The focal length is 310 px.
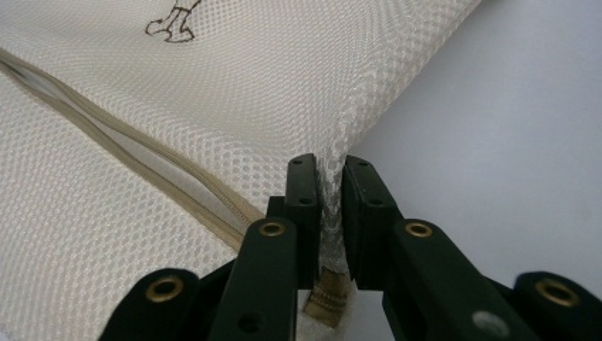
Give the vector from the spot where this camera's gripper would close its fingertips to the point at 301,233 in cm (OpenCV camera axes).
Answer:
(-0.9, 0.8, -3.2)

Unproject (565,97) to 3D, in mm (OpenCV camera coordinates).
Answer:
(135, -38, 155)

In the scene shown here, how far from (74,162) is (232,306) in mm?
165

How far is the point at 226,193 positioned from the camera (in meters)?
0.125

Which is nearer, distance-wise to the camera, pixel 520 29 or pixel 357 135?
pixel 357 135

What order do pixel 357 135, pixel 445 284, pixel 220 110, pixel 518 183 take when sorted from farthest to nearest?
pixel 220 110, pixel 518 183, pixel 357 135, pixel 445 284

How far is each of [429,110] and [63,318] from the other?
182 millimetres

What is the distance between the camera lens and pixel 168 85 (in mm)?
187

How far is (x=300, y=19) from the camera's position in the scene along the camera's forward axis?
192mm

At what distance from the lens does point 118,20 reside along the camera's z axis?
224 millimetres

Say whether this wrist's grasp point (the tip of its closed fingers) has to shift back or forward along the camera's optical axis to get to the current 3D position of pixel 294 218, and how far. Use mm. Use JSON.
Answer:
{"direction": "back", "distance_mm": 33}

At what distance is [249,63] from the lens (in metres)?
0.188

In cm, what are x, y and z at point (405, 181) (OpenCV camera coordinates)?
(4.9, 0.5, 14.4)

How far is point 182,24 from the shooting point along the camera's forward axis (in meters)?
0.209

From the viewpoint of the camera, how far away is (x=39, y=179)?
0.168m

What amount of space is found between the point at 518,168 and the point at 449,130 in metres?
0.035

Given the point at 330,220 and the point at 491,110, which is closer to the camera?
the point at 330,220

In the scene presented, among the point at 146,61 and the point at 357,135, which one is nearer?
the point at 357,135

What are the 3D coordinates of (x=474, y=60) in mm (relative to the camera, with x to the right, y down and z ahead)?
(101, -64, 176)

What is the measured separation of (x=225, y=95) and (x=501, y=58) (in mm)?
159

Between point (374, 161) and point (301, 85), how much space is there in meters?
0.059

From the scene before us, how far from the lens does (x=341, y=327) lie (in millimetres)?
97

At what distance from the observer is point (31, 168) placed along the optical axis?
6.81 inches

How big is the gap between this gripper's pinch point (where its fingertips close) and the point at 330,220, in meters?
0.017

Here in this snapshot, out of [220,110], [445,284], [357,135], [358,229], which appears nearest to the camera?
[445,284]

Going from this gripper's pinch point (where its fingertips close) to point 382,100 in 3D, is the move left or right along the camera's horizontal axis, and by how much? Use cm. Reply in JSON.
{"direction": "right", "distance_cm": 2.4}

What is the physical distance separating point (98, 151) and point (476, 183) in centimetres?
19.4
